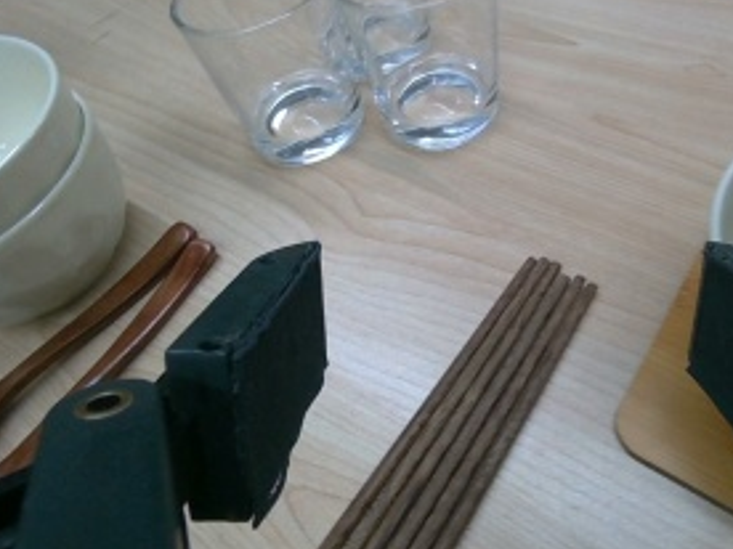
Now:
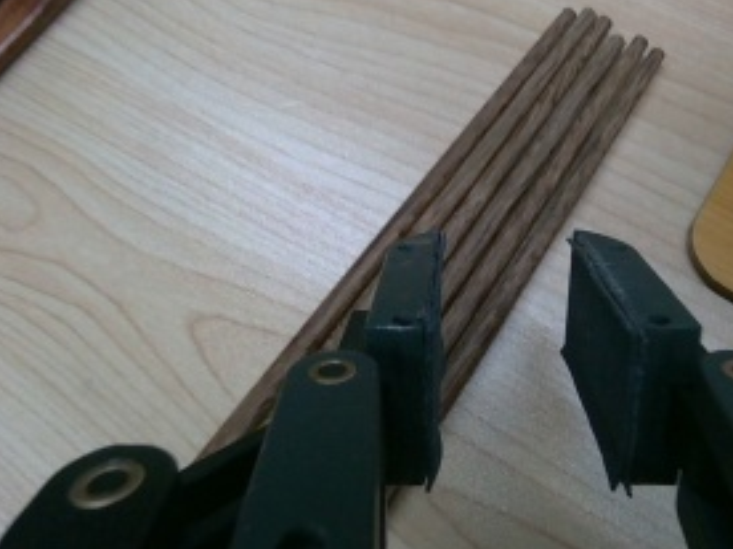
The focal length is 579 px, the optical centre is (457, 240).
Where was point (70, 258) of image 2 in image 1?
hidden
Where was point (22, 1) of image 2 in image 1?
[181, 273]
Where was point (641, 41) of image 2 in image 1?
[580, 278]
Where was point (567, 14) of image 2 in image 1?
[530, 262]
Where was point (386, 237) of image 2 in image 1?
[411, 428]
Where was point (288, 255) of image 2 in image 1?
[348, 443]
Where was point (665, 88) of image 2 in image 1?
[600, 309]
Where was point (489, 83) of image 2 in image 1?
[479, 313]
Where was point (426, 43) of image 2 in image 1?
[437, 286]
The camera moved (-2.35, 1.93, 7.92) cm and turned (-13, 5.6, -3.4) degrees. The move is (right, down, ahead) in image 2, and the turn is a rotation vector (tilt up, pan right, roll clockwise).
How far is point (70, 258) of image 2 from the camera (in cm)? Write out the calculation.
In image 1: hidden, so can't triangulate
Depth by eye ~ 14.4 cm
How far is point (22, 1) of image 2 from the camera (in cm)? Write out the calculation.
In image 1: (181, 273)
Lens distortion: small
With the camera's turn undone = (181, 273) rotated by (13, -5.6, 3.4) degrees = (105, 119)
Parallax in y = 119 - 1 = 118 px
Pixels from centre = 119 - 240 = -121 px
Depth = (focal length * move down - pixels from centre * move ahead) / parallax = (579 * 1.93 - (-121) * 7.92) / 118 = (1117.47 - (-958.32)) / 118 = 2075.79 / 118 = 17.6 cm
